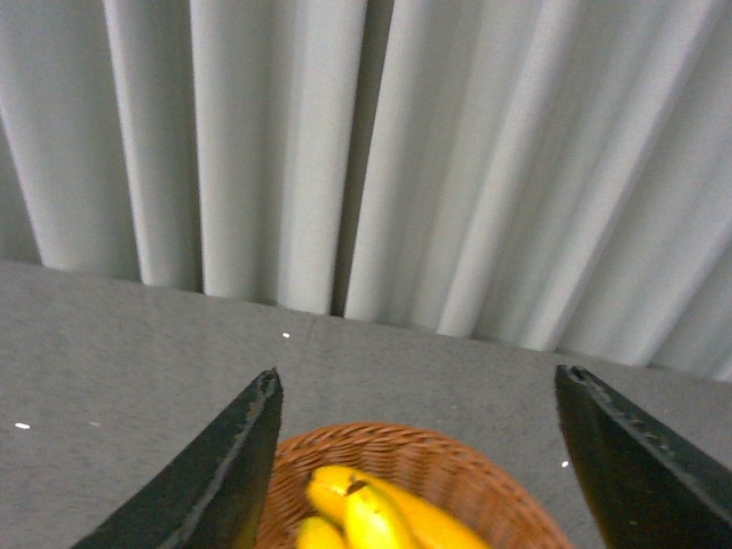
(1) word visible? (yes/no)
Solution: no
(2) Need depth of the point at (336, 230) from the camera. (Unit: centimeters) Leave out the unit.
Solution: 49.3
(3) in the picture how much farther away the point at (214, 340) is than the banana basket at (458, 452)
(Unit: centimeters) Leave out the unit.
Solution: 15.9
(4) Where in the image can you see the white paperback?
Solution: no white paperback visible
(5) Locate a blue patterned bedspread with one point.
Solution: not in this picture
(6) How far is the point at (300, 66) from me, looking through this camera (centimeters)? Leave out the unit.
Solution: 43.0
